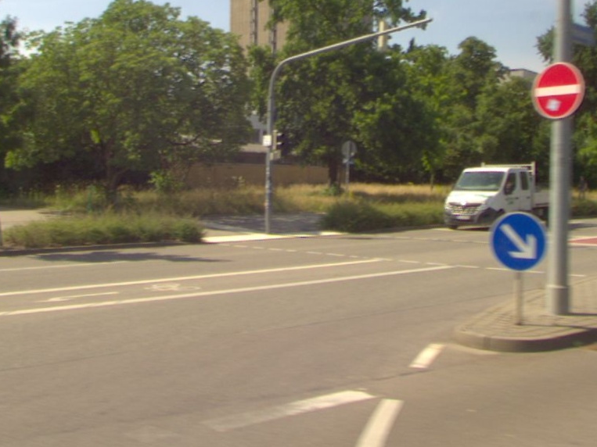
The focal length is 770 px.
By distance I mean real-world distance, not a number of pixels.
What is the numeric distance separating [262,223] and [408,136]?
514 inches

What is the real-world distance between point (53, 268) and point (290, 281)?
4.99 metres

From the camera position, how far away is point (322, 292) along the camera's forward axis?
11.7m

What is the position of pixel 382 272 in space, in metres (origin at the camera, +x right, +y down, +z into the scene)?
(1.54, 0.88, 14.64)

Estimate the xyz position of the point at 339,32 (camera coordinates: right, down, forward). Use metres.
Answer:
(2.30, -10.52, 43.78)

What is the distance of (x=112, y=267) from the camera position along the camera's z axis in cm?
1508

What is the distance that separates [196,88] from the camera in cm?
2646

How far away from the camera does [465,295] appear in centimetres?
1159

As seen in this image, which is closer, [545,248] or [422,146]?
[545,248]

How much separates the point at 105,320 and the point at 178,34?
19912mm

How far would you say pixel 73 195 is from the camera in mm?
32753

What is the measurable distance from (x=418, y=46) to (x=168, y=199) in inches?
719

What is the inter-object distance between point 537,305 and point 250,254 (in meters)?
9.65

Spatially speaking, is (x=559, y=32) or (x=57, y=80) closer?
(x=57, y=80)

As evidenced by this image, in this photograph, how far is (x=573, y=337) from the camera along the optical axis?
25.4ft

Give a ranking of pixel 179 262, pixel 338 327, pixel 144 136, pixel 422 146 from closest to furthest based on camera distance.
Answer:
pixel 338 327 → pixel 179 262 → pixel 144 136 → pixel 422 146

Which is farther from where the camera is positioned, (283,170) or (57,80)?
(283,170)

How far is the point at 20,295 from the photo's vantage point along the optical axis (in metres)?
11.0

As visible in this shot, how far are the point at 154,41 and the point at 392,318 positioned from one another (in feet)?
66.3

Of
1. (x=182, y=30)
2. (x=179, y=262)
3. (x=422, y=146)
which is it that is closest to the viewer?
(x=179, y=262)

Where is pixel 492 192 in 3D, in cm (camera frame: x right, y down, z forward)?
(677, -108, 2771)

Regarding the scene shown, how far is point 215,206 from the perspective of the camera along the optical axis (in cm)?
3092

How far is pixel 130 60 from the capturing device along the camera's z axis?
83.8 feet
